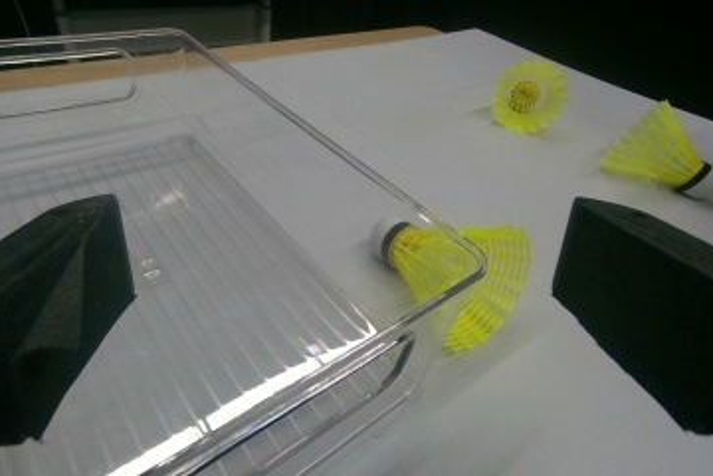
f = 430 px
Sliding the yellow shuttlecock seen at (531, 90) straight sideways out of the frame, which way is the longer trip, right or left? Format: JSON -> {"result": "left"}
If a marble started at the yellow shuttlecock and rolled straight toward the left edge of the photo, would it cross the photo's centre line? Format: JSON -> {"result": "yes"}
